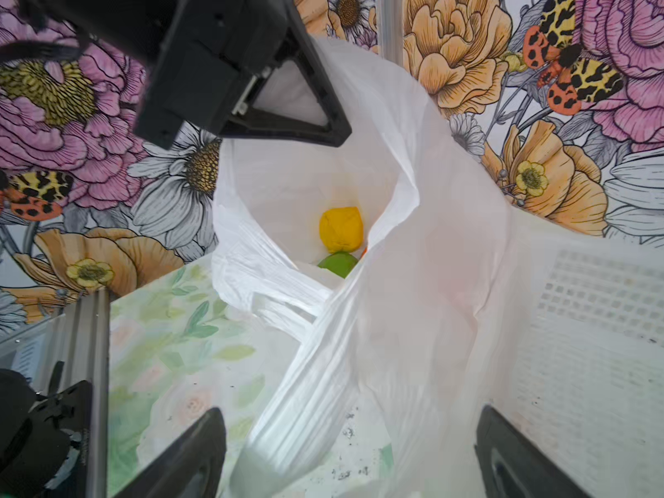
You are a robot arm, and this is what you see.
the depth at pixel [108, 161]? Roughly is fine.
Approx. 49 cm
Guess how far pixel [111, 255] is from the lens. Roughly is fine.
Approx. 56 cm
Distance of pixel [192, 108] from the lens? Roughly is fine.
Approx. 11 cm
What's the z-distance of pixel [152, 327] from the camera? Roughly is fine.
Approx. 47 cm
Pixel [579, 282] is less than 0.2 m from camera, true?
No
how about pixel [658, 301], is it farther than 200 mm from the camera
Yes
